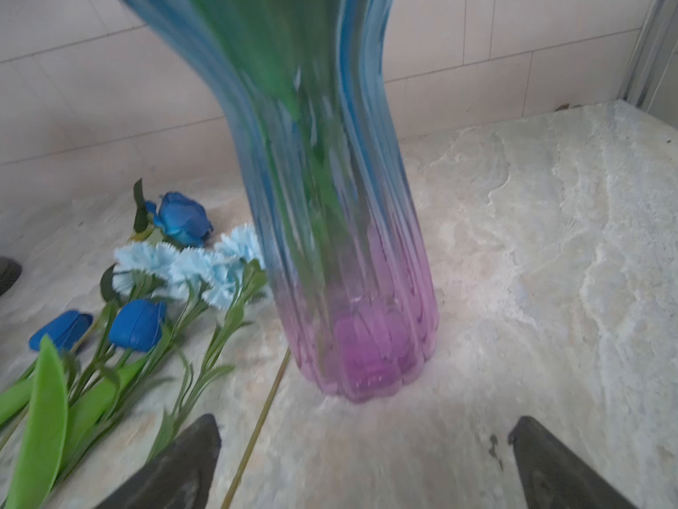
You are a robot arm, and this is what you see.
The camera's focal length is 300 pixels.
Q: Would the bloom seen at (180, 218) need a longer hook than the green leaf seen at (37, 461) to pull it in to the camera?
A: Yes.
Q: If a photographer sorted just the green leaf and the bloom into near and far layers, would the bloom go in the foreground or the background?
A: The background.
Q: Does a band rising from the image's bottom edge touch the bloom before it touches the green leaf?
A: No.
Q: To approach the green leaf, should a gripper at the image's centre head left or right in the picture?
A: Left.
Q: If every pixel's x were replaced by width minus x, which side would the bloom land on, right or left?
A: Right.
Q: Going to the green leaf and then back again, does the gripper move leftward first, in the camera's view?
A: Yes.
